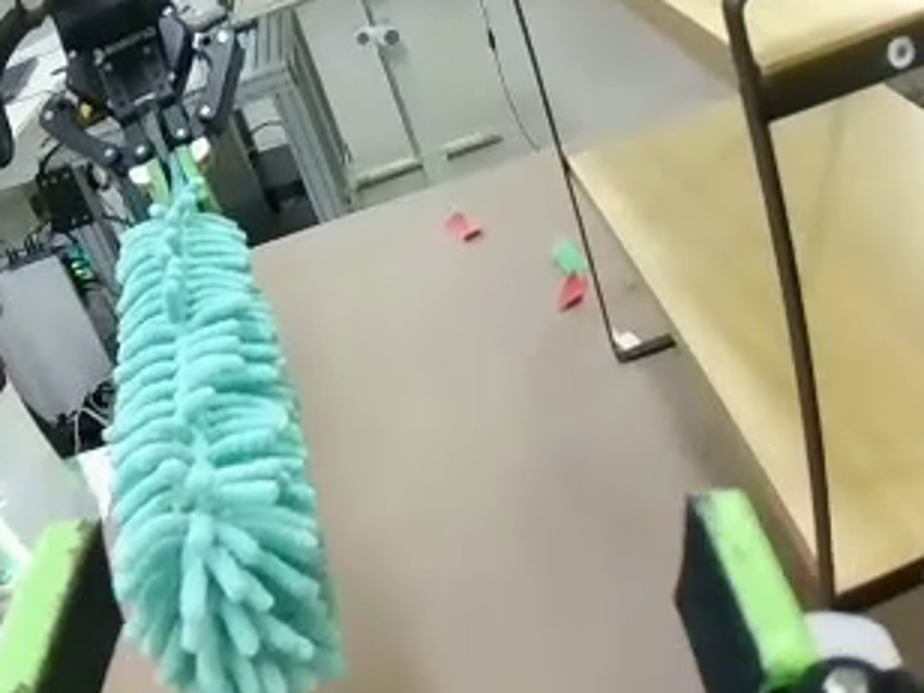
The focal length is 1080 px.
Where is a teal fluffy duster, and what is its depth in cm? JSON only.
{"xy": [214, 505], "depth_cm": 31.9}
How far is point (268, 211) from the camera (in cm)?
279.6
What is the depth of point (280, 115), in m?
2.49
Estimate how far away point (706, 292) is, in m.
0.49
